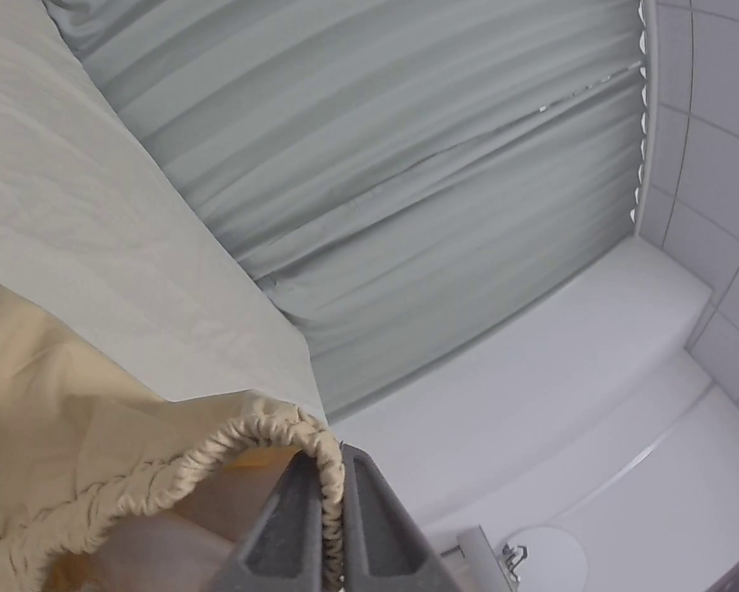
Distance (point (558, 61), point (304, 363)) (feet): 6
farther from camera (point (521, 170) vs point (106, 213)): point (521, 170)
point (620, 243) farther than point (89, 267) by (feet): 6
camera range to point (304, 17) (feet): 3
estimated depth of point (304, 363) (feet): 5
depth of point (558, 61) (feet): 4
